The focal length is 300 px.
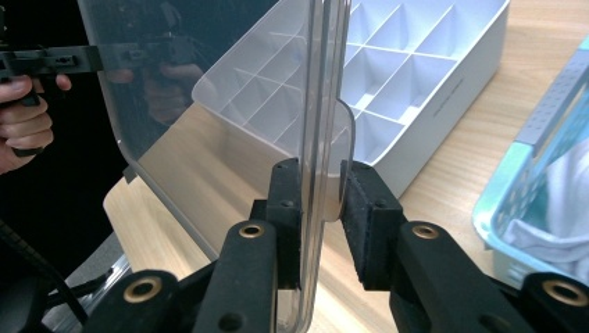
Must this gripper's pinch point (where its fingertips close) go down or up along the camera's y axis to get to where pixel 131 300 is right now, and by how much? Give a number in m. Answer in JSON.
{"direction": "down", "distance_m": 0.018}

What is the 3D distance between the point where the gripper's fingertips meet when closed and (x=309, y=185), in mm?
27

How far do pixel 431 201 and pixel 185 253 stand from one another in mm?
279

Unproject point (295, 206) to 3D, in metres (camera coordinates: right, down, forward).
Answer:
(0.000, 0.010, 0.075)

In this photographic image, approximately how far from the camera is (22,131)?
12.25 inches

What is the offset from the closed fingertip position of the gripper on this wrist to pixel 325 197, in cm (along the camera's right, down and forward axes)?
(0.1, 0.3, -2.0)

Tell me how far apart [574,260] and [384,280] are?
5.87 inches

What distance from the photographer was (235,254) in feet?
0.205

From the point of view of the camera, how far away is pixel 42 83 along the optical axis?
30.8 centimetres

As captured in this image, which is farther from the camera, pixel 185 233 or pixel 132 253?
pixel 132 253

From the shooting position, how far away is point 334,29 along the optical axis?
2.73 inches

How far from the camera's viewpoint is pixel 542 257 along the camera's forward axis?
17.4 cm

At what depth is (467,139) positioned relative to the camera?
0.919 ft

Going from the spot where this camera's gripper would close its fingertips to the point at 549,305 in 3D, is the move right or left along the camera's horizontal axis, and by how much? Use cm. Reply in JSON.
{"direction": "right", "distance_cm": 3.6}

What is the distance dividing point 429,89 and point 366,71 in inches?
3.01

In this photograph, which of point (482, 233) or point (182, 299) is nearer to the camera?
point (182, 299)

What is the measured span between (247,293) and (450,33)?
1.192ft

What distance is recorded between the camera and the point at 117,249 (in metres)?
1.330

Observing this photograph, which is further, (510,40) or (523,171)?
(510,40)

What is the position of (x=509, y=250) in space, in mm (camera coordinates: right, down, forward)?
(106, 42, 148)

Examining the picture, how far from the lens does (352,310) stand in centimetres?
24.3

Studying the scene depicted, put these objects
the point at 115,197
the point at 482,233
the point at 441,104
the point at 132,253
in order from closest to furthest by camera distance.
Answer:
the point at 482,233
the point at 441,104
the point at 132,253
the point at 115,197

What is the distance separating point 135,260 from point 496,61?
1.561 feet

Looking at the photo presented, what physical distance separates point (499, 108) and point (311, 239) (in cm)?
27.7

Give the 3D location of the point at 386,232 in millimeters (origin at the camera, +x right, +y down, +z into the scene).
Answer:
(24, 17, 76)

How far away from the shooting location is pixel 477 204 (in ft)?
0.543

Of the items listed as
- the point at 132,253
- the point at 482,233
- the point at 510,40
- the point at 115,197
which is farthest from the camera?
the point at 115,197
